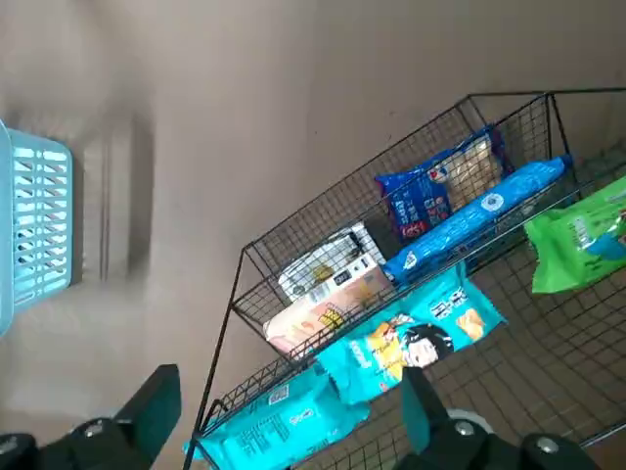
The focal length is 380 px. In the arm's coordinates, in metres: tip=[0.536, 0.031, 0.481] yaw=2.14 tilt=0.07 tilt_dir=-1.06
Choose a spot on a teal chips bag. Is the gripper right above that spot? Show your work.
Teal chips bag: at (411, 338)
Going straight down, the gripper lands at: (329, 240)
Offset right in the image: about 0.064 m
Offset up in the image: about -0.021 m
Image right, in the arm's axes = (cos(yaw), sin(yaw)) = (cos(2.14), sin(2.14)) = (-0.539, 0.842)
Image up, in the arm's axes = (-sin(yaw), cos(yaw)) = (-0.842, -0.539)
Move = offset right * image right + offset up * image up = 0.064 * (-0.539, 0.842) + (-0.021) * (-0.842, -0.539) = (-0.017, 0.065) m
Goal = tip + move = (0.536, 0.031) + (-0.017, 0.065) = (0.519, 0.096) m
Length of the move = sqrt((-0.017)^2 + 0.065^2) = 0.067 m
Lined up (within 0.02 m)? 0.067 >= 0.02, so no
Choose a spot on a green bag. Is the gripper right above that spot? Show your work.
Green bag: at (578, 240)
Going straight down, the gripper lands at: (329, 240)
Offset right in the image: about 0.161 m
Offset up in the image: about 0.043 m
Image right, in the arm's axes = (cos(yaw), sin(yaw)) = (cos(2.14), sin(2.14)) = (-0.539, 0.842)
Image up, in the arm's axes = (-sin(yaw), cos(yaw)) = (-0.842, -0.539)
Move = offset right * image right + offset up * image up = 0.161 * (-0.539, 0.842) + 0.043 * (-0.842, -0.539) = (-0.123, 0.112) m
Goal = tip + move = (0.536, 0.031) + (-0.123, 0.112) = (0.413, 0.143) m
Length of the move = sqrt((-0.123)^2 + 0.112^2) = 0.166 m
Lined up (within 0.02 m)? 0.166 >= 0.02, so no
